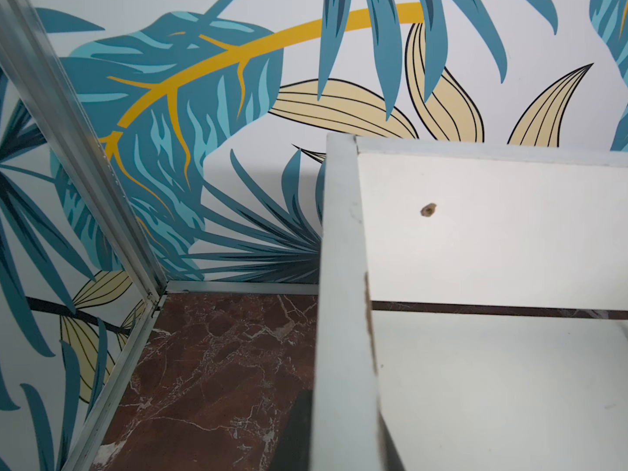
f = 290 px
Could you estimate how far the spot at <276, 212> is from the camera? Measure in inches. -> About 17.3 in from the camera.
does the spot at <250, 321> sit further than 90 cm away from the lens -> no
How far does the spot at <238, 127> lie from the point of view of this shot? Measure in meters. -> That's 0.359 m.
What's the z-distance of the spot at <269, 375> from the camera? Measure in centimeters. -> Its depth is about 40.8 cm.
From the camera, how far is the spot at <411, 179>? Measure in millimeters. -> The spot at <411, 179> sits about 111 mm away.
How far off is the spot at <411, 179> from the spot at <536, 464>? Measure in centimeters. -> Roughly 13.9 cm.
